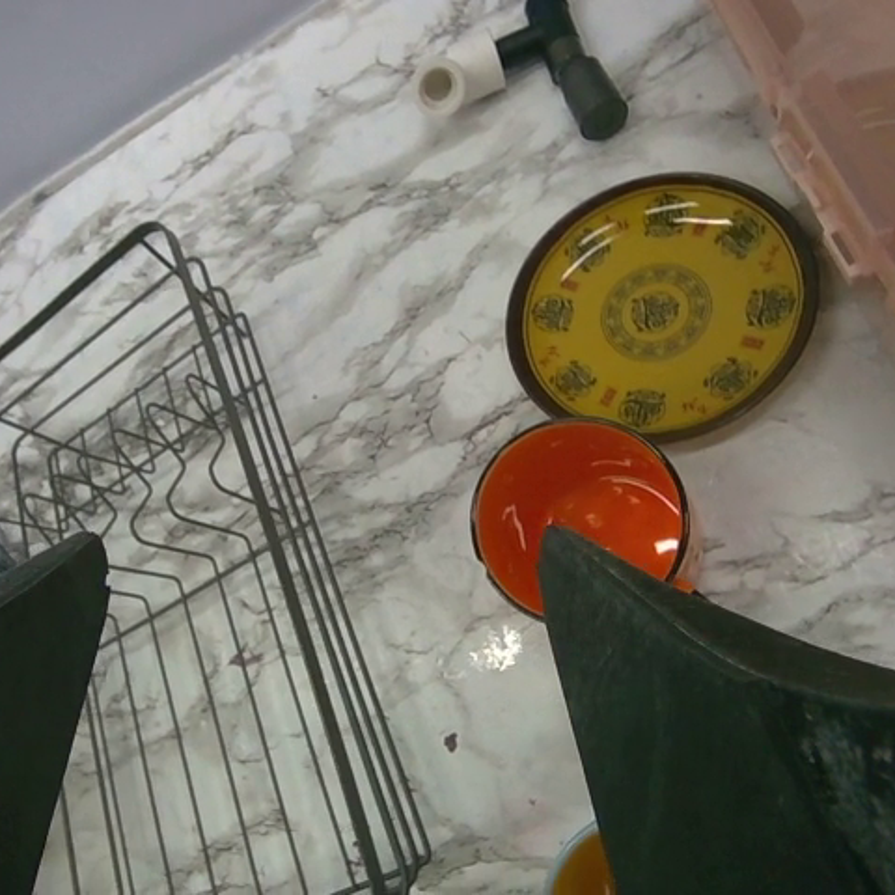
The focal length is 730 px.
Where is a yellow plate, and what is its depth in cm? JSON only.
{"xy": [662, 312], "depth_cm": 38.5}
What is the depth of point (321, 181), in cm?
54.5
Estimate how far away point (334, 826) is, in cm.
40.7
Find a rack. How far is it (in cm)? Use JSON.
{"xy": [235, 765], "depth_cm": 45.1}
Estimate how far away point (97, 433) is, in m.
0.602
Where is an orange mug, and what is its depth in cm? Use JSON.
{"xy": [592, 476], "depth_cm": 32.4}
